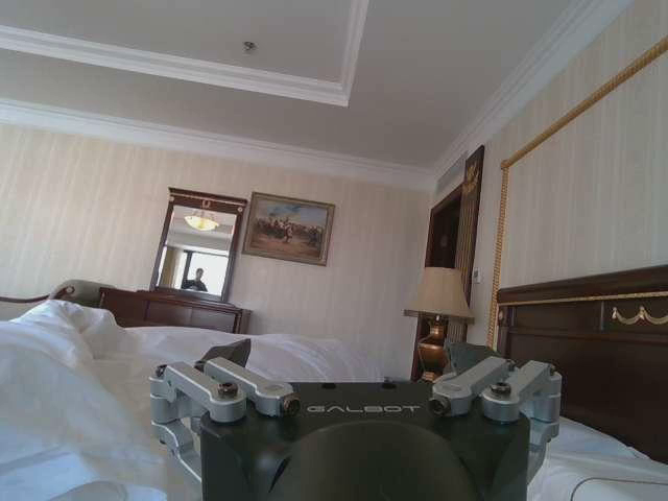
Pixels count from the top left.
### The spot at pixel (243, 248) to the spot at pixel (487, 302), how far?
Options: 2.29 m | 6.95 m | 1.32 m | 3.99 m
2.29 m

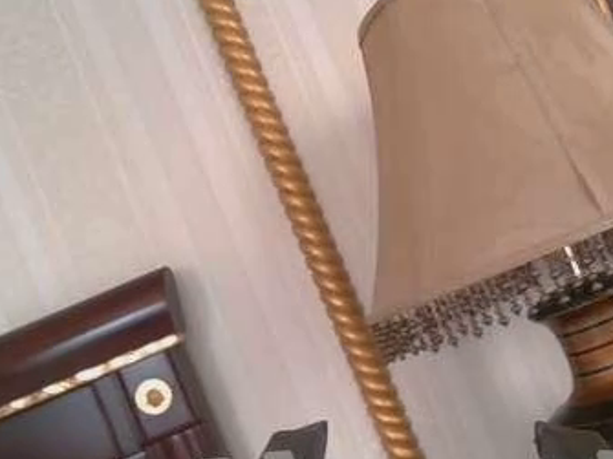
### The spot at pixel (337, 41) to the spot at pixel (515, 414), how far?
Options: 0.55 m | 0.34 m
0.55 m

